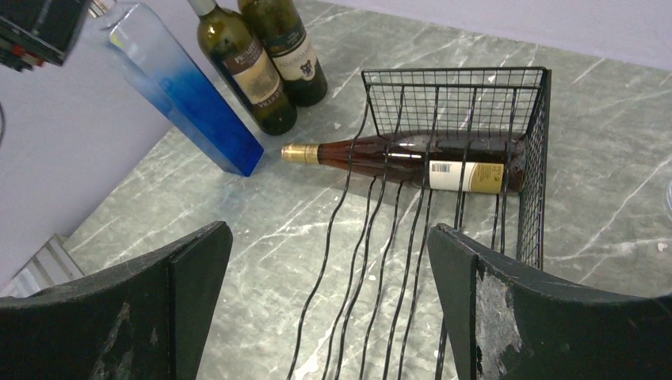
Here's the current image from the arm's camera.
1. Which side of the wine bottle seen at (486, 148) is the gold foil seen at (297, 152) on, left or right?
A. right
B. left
B
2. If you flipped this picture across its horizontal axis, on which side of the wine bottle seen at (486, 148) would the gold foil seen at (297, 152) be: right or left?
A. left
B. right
A
